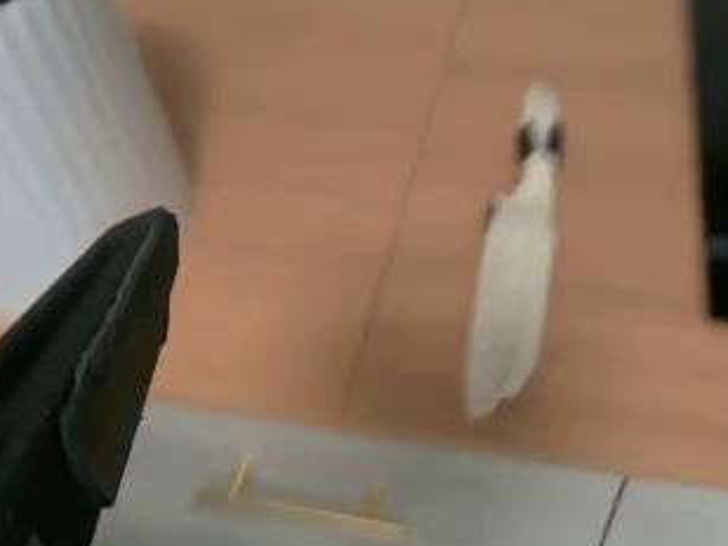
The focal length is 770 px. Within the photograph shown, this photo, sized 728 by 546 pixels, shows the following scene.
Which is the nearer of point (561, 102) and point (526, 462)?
point (526, 462)

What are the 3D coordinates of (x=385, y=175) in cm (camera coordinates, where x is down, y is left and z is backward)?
(-6.6, -1.5, -51.7)

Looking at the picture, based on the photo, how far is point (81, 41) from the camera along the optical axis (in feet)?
1.28

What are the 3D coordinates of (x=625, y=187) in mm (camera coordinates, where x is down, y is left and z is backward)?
(-55, -169, -485)

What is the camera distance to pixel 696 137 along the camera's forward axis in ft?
1.66

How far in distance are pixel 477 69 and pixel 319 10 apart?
0.513 feet

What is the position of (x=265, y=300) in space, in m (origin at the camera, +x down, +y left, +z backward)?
(0.016, 0.058, -0.464)

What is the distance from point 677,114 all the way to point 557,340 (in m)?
0.21

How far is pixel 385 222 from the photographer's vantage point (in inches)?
19.35

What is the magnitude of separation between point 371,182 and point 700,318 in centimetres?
22.3

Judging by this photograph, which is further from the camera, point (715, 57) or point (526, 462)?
point (715, 57)

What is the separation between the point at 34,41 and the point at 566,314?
30.7cm

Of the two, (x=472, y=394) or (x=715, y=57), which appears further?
(x=715, y=57)

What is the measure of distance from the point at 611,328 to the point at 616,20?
0.968 feet

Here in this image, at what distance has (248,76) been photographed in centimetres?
59.9

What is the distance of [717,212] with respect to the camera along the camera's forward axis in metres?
0.46

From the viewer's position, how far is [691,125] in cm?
51.2

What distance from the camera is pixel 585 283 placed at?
0.44 meters

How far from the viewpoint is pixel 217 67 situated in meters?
0.61

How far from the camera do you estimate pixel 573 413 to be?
39.5 cm

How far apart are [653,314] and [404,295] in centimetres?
14.3
